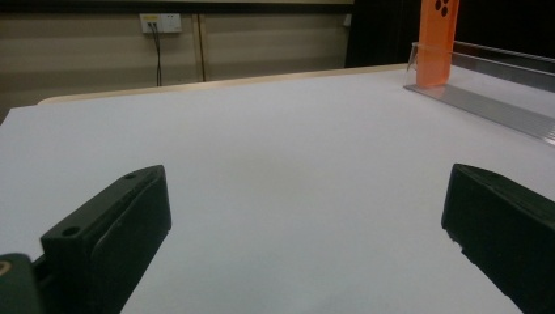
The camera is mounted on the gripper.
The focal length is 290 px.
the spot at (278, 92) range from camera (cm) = 44
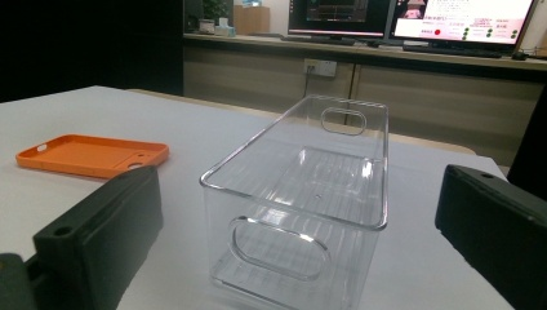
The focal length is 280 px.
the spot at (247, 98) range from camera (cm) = 172
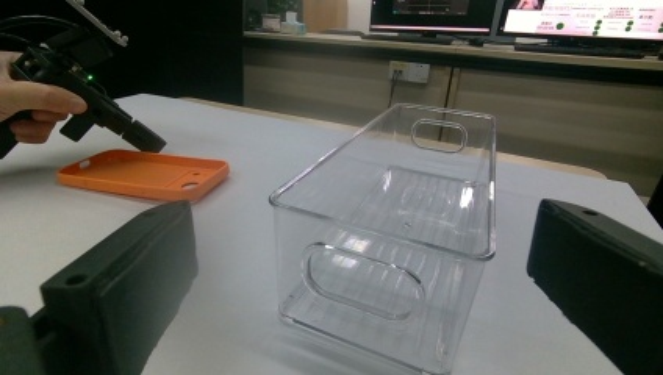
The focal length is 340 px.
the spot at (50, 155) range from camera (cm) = 39
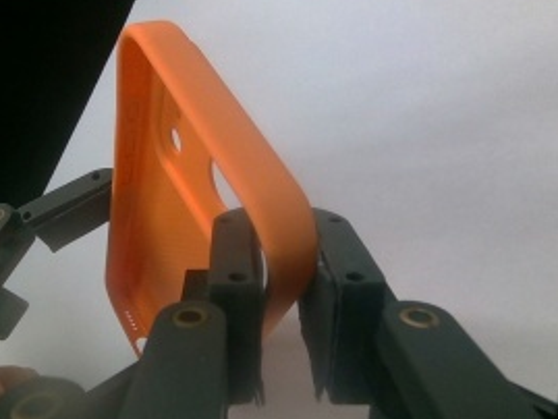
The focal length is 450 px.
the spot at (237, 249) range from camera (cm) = 8
